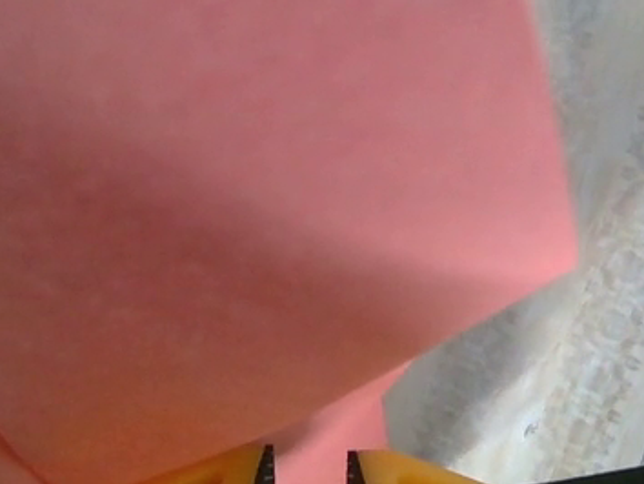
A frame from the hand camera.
**Estimate how far from the lens the spot at (100, 390) is. In m, please. A rough figure will do.**
0.07 m or so.

**Between the spot at (437, 413) and the paper located at (153, 122), which is further from where the shot was taken?**
It's the spot at (437, 413).

**Work out how far the spot at (110, 321) is from the camera's viewpoint. In m, please. A rough figure will do.**
Close to 0.06 m.

**Can you tell how far the spot at (62, 341) is from the camera in m? A rough figure will do.**
I'd say 0.06 m.

